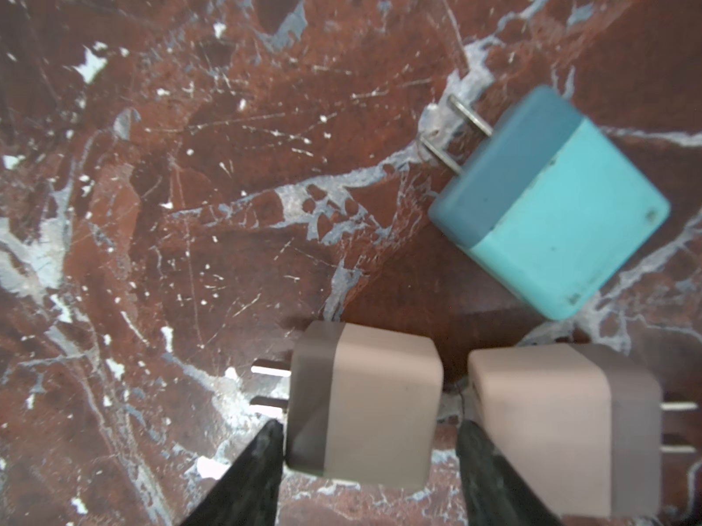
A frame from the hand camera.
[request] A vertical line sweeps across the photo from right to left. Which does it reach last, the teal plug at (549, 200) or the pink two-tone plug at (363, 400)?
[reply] the pink two-tone plug
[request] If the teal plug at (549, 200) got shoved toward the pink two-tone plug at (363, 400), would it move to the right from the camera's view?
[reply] no
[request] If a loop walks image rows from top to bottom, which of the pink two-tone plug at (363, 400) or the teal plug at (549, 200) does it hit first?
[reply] the teal plug
